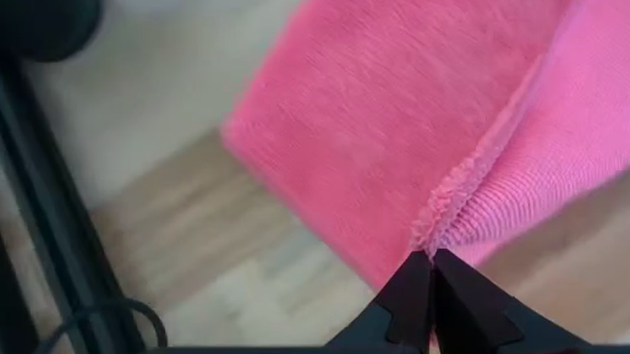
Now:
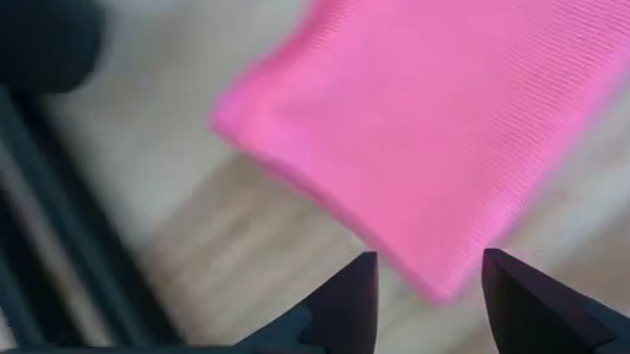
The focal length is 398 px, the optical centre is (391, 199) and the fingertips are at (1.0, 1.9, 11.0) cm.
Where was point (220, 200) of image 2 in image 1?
[183, 173]
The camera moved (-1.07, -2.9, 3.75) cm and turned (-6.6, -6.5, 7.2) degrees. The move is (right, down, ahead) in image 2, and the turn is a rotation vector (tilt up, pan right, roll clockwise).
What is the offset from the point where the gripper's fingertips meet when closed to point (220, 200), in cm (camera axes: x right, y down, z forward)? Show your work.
Match in image 1: (183, 173)
Lens distortion: small
With the camera's turn undone = (183, 173) rotated by (6.6, 6.5, -7.2) degrees = (231, 152)
Parallax in y = 152 − 200 = -48 px
Pixels from centre = 152 − 199 = -47 px
Depth = (focal length × move down − pixels from centre × move ahead) ÷ parallax = (398 × (-2.9) − (-47) × 3.75) ÷ (-48) = (-1154.2 − (-176.25)) ÷ (-48) = -977.95 ÷ (-48) = 20.4 cm
Right of the camera = (x − centre x) × depth ÷ focal length = (220 − 391) × 20.4 ÷ 398 = -8.8 cm
Down from the camera = (y − centre y) × depth ÷ focal length = (200 − 199) × 20.4 ÷ 398 = 0.1 cm
Offset = (right, down, depth) − fingertips = (-8.8, 0.1, 20.4) − (1.0, 1.9, 11.0) = (-9.8, -1.8, 9.4) cm
Would the fingertips close on that exact spot? no
